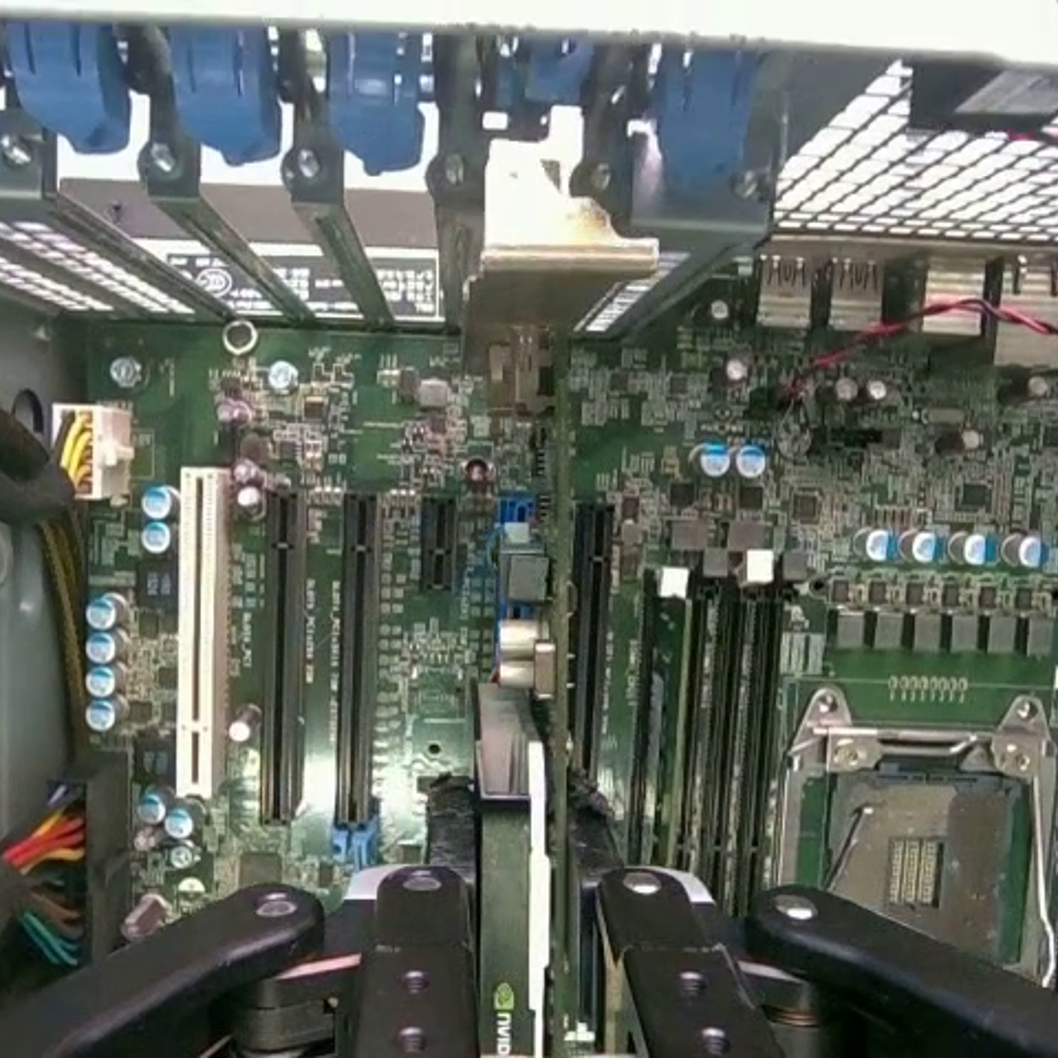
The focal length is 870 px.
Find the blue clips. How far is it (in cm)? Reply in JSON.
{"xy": [225, 78], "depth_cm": 10.5}
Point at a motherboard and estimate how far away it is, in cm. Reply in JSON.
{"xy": [422, 441], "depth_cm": 23.1}
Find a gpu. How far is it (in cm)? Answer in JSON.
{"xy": [512, 807], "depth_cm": 13.2}
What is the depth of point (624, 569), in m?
0.233
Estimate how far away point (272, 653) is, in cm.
23.4
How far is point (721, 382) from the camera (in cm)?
22.5
